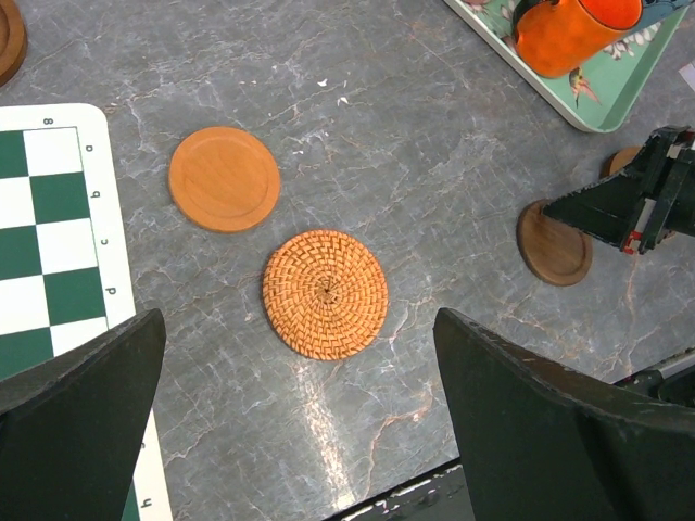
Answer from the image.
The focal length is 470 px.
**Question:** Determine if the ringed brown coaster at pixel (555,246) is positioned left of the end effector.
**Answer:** no

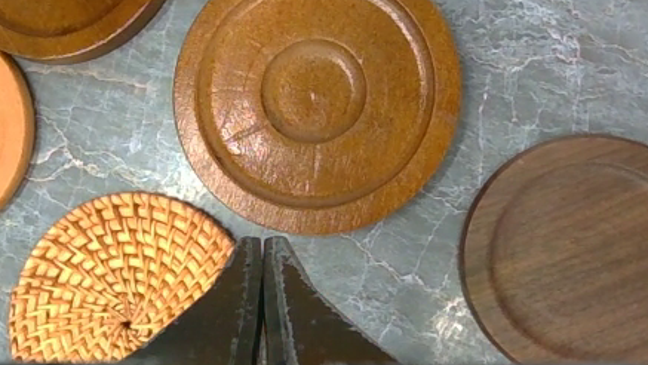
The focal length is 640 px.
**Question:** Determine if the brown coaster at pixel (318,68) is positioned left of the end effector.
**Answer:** no

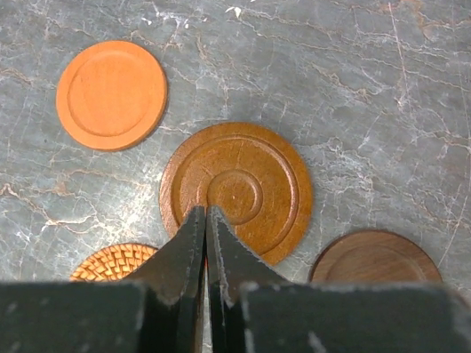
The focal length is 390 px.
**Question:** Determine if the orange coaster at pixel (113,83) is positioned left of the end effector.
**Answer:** yes

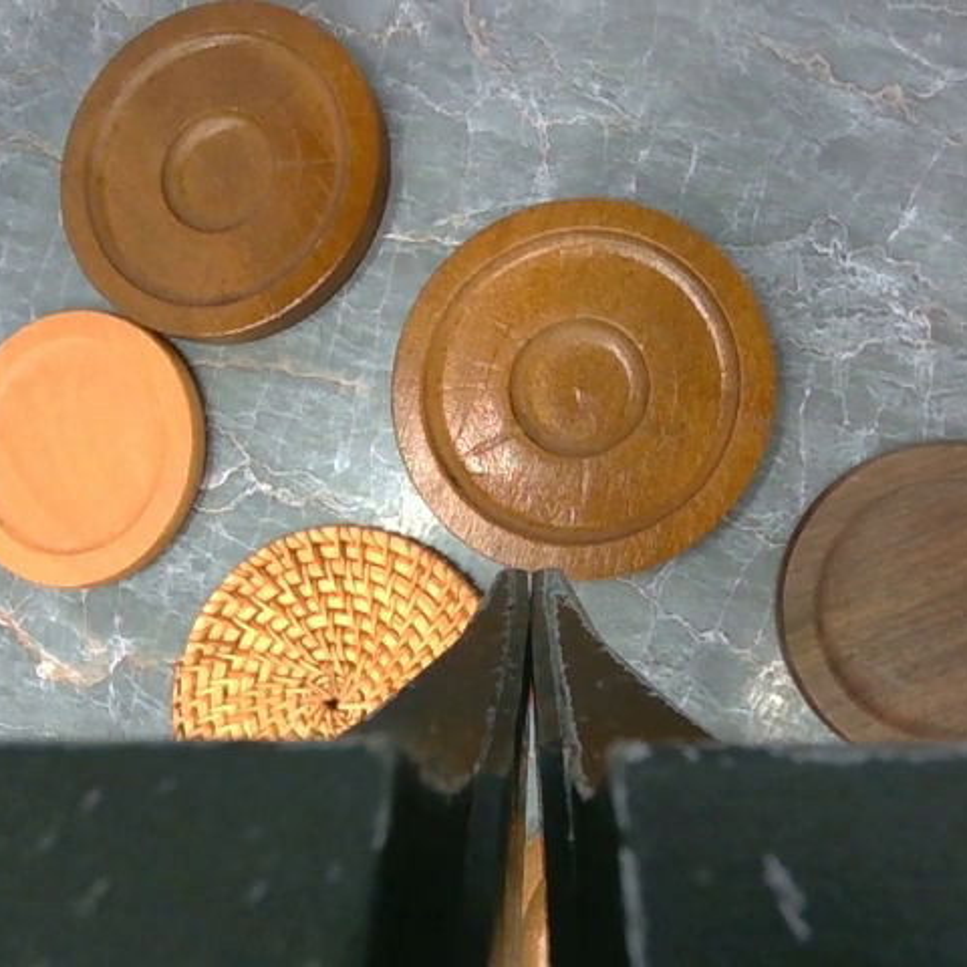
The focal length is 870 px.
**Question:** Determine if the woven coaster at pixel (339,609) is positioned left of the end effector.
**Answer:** yes

